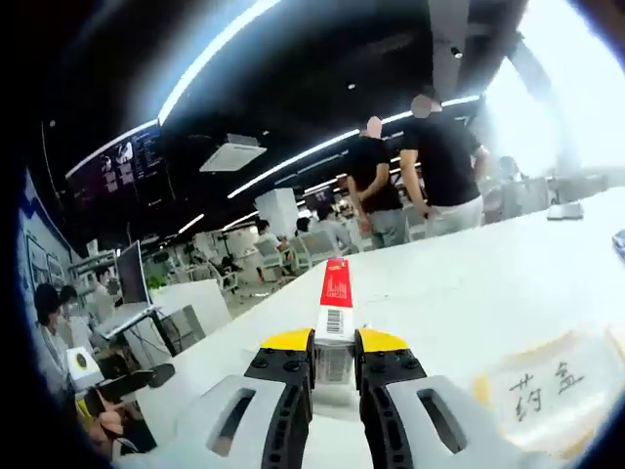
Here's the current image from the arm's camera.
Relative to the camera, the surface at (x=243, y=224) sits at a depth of 196.1 in.
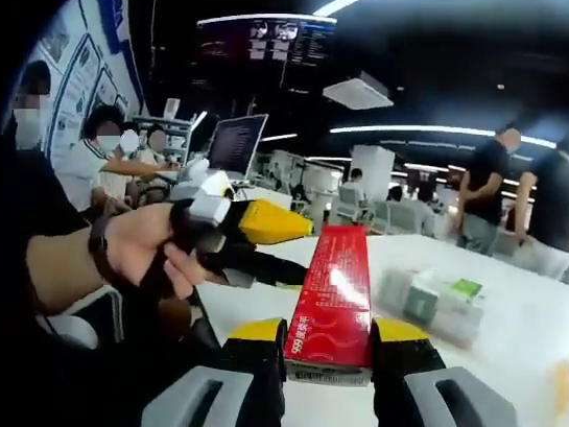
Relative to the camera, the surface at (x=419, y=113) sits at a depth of 122.0 in.
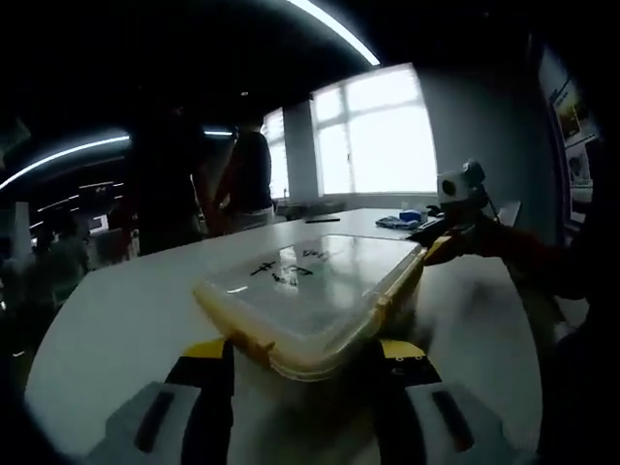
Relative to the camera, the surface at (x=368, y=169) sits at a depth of 97.0 in.
